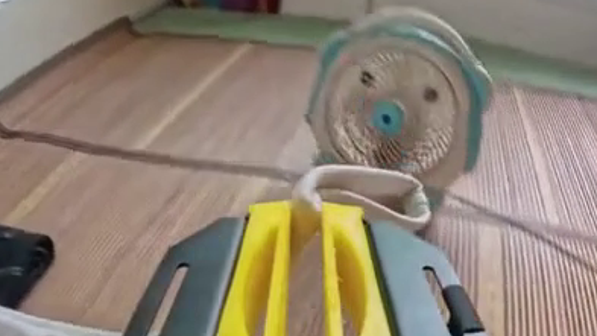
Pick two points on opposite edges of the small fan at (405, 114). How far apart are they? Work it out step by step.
True size ≈ 27.2 cm
Edge pixels: (313, 93), (480, 131)
Size in pixels = √((480 - 313)² + (131 - 93)²) = 171 px
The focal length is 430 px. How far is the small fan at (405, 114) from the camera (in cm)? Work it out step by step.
Distance from the camera = focal length × true size / size in pixels = 430 × 27.2 / 171 = 68.4 cm
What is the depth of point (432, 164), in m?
0.646
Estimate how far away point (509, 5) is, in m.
1.298
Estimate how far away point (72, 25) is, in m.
1.138
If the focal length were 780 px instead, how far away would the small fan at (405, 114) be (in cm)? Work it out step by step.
Distance from the camera = focal length × true size / size in pixels = 780 × 27.2 / 171 = 124.1 cm
